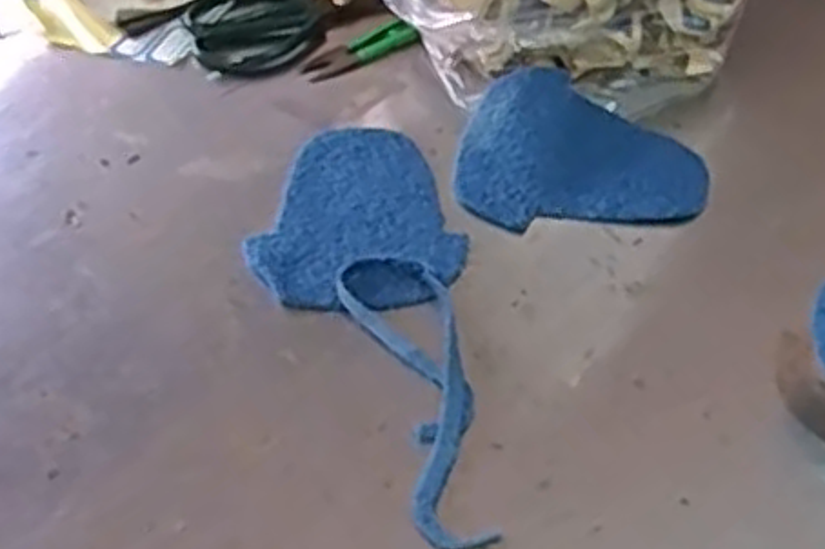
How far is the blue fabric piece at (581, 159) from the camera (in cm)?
67.7
